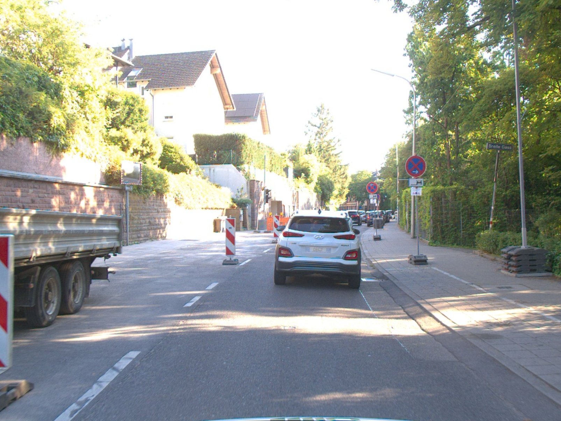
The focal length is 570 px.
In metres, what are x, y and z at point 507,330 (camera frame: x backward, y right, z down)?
(-7.05, 2.83, 1.42)

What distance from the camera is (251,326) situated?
745 centimetres

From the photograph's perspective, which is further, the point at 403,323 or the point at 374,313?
the point at 374,313

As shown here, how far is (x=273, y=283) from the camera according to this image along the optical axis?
39.0 ft

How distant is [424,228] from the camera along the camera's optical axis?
93.9 ft

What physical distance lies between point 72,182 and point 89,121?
428 cm

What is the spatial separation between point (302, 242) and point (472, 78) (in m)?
18.7

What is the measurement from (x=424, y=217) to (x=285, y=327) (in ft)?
71.7

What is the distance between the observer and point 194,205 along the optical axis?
33292 mm

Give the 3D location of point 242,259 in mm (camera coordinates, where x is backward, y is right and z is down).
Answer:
(-17797, -1205, 1473)

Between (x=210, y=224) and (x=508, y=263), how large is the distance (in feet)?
88.1

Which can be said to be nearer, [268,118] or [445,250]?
[445,250]

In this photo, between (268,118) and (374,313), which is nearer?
(374,313)

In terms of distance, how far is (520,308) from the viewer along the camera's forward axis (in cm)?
840

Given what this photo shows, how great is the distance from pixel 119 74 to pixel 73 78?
190 centimetres

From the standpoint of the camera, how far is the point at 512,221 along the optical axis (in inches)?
1032

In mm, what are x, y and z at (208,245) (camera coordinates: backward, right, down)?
(-25038, -3198, 1472)

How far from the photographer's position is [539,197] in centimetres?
2454

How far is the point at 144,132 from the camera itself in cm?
3772

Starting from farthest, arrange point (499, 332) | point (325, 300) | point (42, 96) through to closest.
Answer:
point (42, 96), point (325, 300), point (499, 332)

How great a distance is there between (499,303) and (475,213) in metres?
19.7

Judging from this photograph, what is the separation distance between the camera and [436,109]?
90.3ft

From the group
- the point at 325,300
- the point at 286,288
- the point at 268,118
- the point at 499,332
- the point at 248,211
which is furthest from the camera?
the point at 268,118
